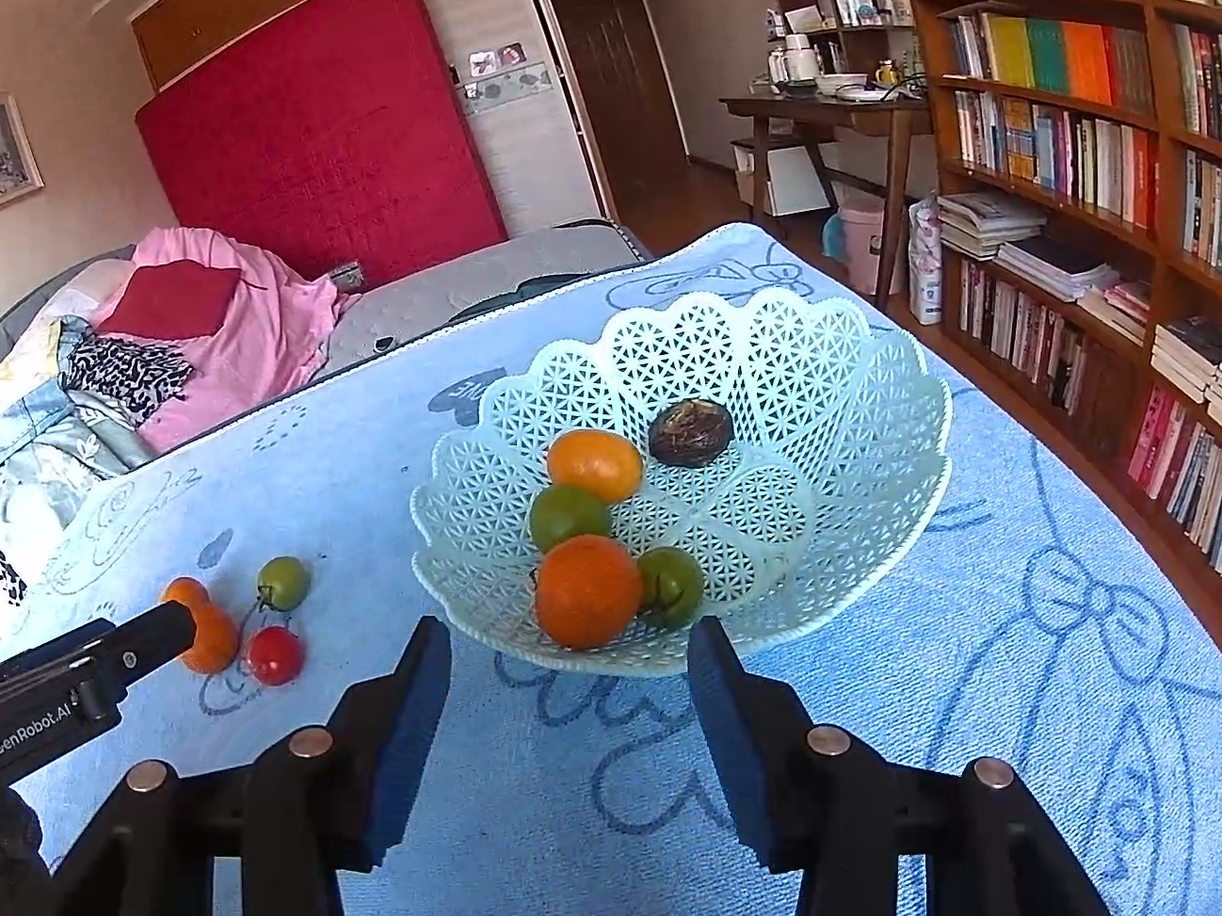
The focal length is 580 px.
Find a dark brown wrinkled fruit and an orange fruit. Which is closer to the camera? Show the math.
Dark brown wrinkled fruit: at (693, 432), depth ~ 25.8 cm
Orange fruit: at (588, 589), depth ~ 17.6 cm
Compare the depths: 17.6 < 25.8
Answer: orange fruit
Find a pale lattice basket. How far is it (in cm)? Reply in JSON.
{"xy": [829, 483], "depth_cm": 22.9}
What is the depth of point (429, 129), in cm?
245.8
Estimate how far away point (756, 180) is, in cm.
236.6
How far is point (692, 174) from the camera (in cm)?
412.2
